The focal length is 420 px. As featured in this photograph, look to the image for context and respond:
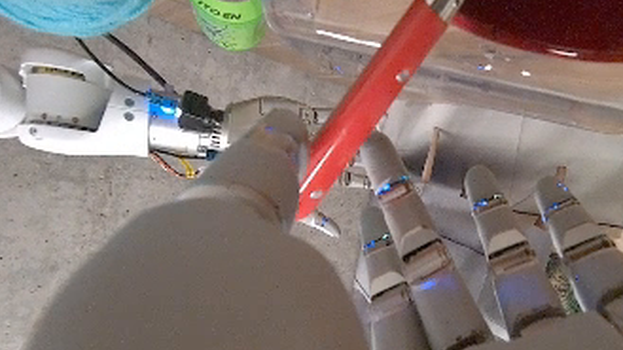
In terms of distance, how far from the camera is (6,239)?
0.80 m

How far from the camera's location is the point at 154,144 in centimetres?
47.1

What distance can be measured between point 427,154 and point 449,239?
18.4cm

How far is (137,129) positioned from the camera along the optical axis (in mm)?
460

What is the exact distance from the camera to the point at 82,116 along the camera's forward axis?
0.45 metres

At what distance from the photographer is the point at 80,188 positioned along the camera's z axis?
0.84m

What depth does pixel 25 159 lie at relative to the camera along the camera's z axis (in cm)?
79.7

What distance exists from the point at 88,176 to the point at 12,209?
11.0 centimetres

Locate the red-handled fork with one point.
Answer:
[377, 80]

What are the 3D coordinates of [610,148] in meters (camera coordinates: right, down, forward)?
(0.436, -0.040, 0.545)

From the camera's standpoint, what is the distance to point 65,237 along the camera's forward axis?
33.06 inches

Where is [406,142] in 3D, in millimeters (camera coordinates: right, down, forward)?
(221, -67, 960)

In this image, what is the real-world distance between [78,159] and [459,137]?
0.67 m

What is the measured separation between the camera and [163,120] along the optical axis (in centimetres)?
46.4
